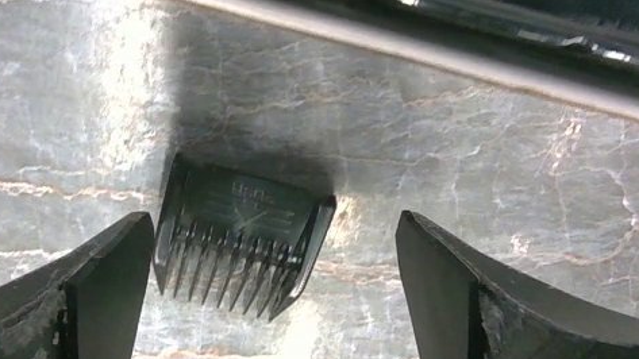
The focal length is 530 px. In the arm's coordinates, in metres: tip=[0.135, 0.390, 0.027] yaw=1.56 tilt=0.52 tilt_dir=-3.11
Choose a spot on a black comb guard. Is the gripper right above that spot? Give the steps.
Black comb guard: at (239, 236)
Where the gripper would land: (275, 212)
Offset right in the picture: about -0.011 m
Offset up in the picture: about -0.008 m
Picture right, in the arm's axes = (cos(yaw), sin(yaw)) = (cos(1.56), sin(1.56)) = (0.011, 1.000)
Picture up, in the arm's axes = (-sin(yaw), cos(yaw)) = (-1.000, 0.011)
Move = offset right * picture right + offset up * picture up = -0.011 * (0.011, 1.000) + (-0.008) * (-1.000, 0.011) = (0.008, -0.011) m
Target = tip + move = (0.135, 0.390) + (0.008, -0.011) = (0.143, 0.379) m
Distance to move = sqrt(0.008^2 + (-0.011)^2) = 0.014 m
Lined up (within 0.02 m)? 0.014 < 0.02, so yes
